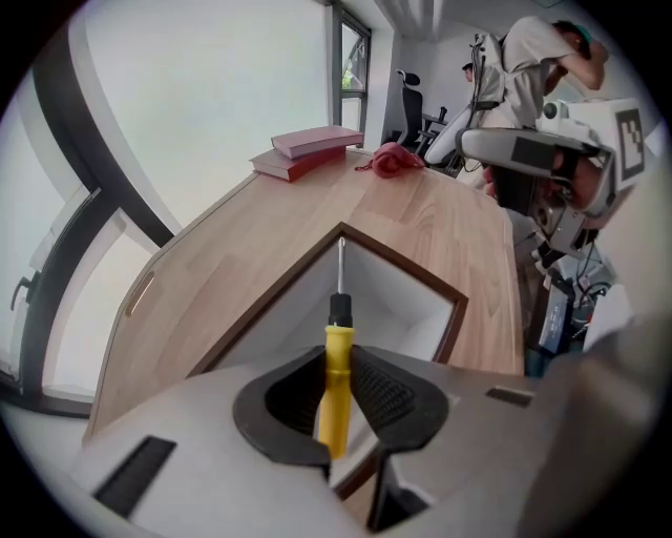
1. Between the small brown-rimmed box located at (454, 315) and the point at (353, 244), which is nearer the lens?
The small brown-rimmed box located at (454, 315).
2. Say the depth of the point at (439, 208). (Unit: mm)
306 millimetres.
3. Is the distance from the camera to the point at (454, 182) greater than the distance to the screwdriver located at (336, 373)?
Yes.
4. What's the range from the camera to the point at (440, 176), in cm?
39.2 centimetres.
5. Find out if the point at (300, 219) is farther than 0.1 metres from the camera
Yes.
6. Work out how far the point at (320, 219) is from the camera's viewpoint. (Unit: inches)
11.1 inches.
